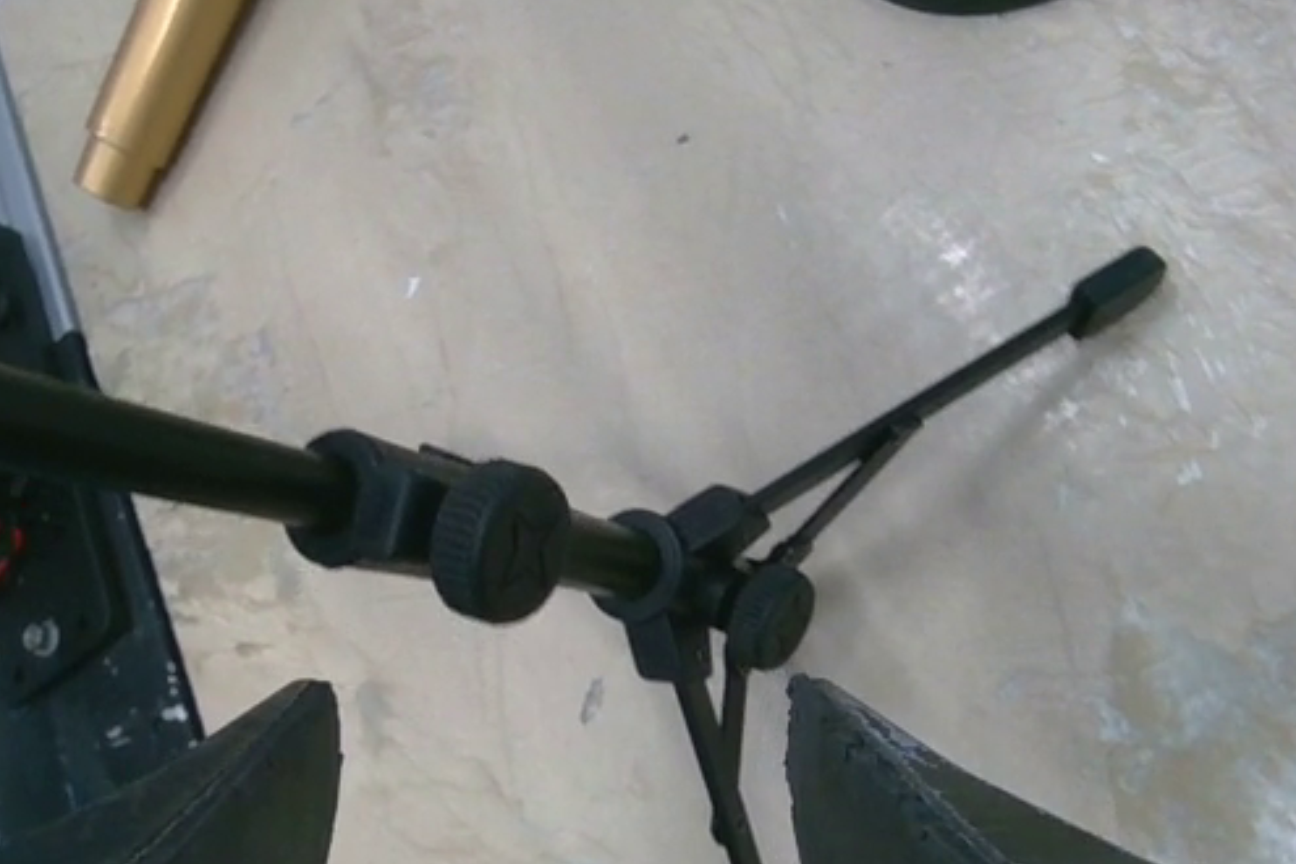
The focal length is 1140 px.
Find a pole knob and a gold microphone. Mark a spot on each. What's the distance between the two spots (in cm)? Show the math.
Pole knob: at (498, 543), depth: about 14.6 cm
Gold microphone: at (181, 53), depth: about 40.7 cm
Difference across the image: about 22.3 cm
Depth difference = 40.7 - 14.6 = 26.1 cm
Straight-line distance = sqrt(difference across the image^2 + depth difference^2) = sqrt(22.3^2 + 26.1^2) = 34.3 cm
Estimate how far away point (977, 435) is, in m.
0.264
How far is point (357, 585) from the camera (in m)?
0.361
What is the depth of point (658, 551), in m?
0.213
